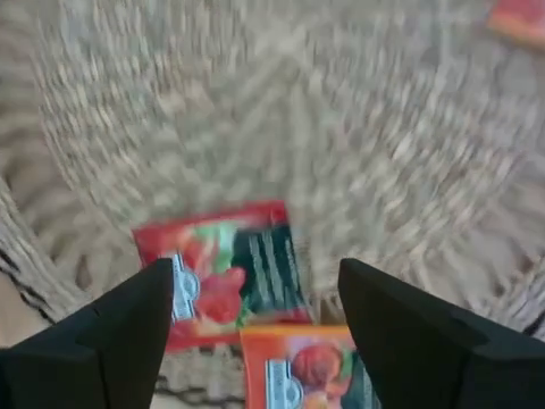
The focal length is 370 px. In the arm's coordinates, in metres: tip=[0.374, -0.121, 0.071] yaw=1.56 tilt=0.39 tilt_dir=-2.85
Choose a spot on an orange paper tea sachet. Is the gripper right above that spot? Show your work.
Orange paper tea sachet: pixel (304, 367)
Where the gripper would land: (260, 246)
Gap right in the image ≈ 0.022 m
Gap up in the image ≈ -0.059 m
Image right, in the arm's axes = (cos(yaw), sin(yaw)) = (cos(1.56), sin(1.56)) = (0.011, 1.000)
Image up, in the arm's axes = (-sin(yaw), cos(yaw)) = (-1.000, 0.011)
Move = gap right · image right + gap up · image up = 0.022 · (0.011, 1.000) + (-0.059) · (-1.000, 0.011) = (0.059, 0.021) m
New position = tip + move = (0.374, -0.121) + (0.059, 0.021) = (0.433, -0.100) m
Distance to move = √(0.059² + 0.021²) = 0.063 m
Lined up (within 0.02 m)? 0.063 ≥ 0.02, so no
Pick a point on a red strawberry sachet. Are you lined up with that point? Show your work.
Red strawberry sachet: pixel (228, 248)
Where the gripper would land: (260, 246)
Gap right in the image ≈ -0.015 m
Gap up in the image ≈ -0.001 m
Image right, in the arm's axes = (cos(yaw), sin(yaw)) = (cos(1.56), sin(1.56)) = (0.011, 1.000)
Image up, in the arm's axes = (-sin(yaw), cos(yaw)) = (-1.000, 0.011)
Move = gap right · image right + gap up · image up = -0.015 · (0.011, 1.000) + (-0.001) · (-1.000, 0.011) = (0.001, -0.015) m
New position = tip + move = (0.374, -0.121) + (0.001, -0.015) = (0.375, -0.136) m
Distance to move = √(0.001² + (-0.015)²) = 0.015 m
Lined up (within 0.02 m)? 0.015 < 0.02, so yes
